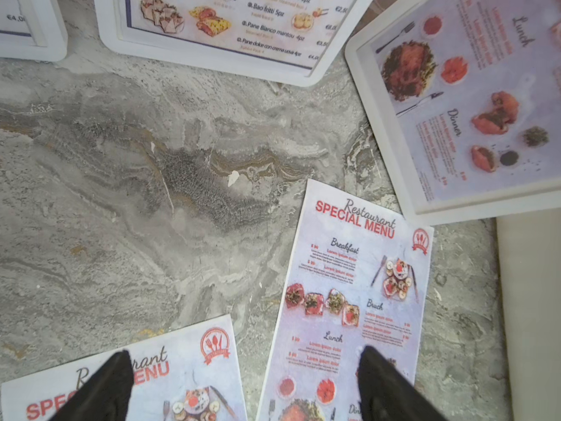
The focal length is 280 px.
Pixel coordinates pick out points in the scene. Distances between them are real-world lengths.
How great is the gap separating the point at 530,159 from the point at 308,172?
151 mm

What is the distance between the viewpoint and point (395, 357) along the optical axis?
260 mm

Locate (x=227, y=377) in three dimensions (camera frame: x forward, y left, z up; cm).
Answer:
(20.1, 3.8, -10.9)

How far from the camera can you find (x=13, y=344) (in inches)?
5.94

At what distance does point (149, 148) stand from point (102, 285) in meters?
0.09

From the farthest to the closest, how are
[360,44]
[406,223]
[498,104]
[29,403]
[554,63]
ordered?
[406,223] > [360,44] > [498,104] > [554,63] > [29,403]

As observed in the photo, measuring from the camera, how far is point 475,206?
254 millimetres

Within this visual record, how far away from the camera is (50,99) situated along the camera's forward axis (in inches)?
6.49

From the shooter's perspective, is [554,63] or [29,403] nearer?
[29,403]

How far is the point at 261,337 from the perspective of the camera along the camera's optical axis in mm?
213

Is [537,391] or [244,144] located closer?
[244,144]

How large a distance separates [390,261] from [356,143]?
101 millimetres

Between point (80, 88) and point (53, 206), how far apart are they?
0.08 meters

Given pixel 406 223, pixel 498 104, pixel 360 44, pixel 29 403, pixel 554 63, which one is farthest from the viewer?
pixel 406 223

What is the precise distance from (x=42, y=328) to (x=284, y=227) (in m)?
0.17

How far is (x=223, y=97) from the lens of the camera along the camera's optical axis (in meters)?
0.21

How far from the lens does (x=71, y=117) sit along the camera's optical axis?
0.556 feet

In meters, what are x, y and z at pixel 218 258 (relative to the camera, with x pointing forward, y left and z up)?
(0.204, 0.046, -0.032)

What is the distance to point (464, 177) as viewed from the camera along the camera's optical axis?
251mm

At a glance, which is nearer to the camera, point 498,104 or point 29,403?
point 29,403

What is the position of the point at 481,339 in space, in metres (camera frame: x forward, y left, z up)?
(0.303, -0.188, -0.114)

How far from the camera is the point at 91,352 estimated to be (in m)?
0.17

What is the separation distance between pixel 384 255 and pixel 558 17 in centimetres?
17.7
